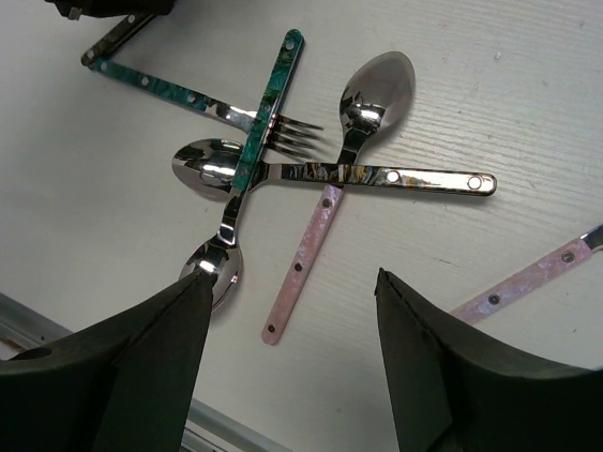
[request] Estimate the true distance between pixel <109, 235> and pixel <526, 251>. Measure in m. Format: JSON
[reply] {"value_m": 0.303}
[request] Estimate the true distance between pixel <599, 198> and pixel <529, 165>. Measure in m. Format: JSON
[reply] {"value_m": 0.041}
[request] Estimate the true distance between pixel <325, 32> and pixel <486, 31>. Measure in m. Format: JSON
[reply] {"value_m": 0.104}
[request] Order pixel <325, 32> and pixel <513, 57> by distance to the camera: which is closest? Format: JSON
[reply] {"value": "pixel <513, 57>"}
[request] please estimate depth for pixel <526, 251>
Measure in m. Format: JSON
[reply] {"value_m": 0.241}
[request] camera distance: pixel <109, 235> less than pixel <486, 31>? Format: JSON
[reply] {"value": false}
